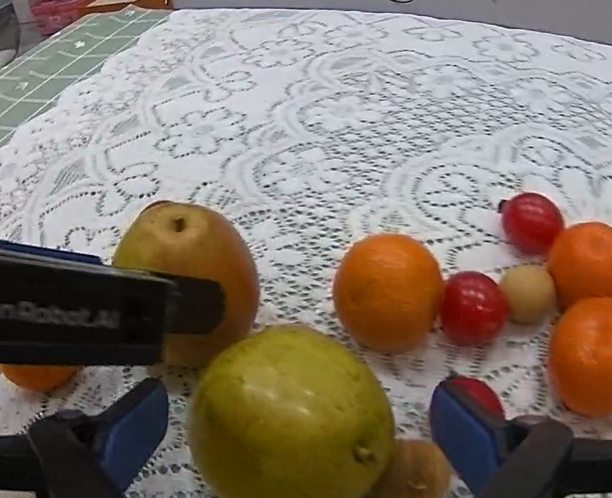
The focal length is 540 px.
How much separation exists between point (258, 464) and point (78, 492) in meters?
0.089

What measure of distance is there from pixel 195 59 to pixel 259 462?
0.430 meters

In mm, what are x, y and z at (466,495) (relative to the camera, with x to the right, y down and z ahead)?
(58, 89, 179)

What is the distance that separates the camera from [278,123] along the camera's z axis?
0.382m

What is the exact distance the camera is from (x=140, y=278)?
0.367ft

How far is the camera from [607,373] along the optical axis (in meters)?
0.173

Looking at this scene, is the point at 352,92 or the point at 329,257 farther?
the point at 352,92

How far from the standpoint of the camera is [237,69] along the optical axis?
18.20 inches

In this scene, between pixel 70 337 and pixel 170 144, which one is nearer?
pixel 70 337

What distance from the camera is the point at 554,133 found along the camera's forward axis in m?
0.344

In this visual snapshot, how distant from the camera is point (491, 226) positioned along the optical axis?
0.283 m

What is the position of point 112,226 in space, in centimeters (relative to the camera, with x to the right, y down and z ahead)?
(-11.6, -1.4, 31.8)

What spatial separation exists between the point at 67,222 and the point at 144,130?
0.110m

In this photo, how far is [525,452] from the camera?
0.082 metres

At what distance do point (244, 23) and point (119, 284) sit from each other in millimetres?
510

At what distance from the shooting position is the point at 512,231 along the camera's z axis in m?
0.261

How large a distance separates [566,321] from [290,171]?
0.638 feet

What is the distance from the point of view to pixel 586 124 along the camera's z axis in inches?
13.81

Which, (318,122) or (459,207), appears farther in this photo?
(318,122)

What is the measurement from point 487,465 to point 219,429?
0.280 ft

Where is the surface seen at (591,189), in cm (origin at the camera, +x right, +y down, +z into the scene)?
(17.0, -3.6, 29.6)

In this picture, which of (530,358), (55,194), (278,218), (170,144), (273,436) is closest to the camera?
(273,436)

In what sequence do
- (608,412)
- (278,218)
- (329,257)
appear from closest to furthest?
(608,412) → (329,257) → (278,218)
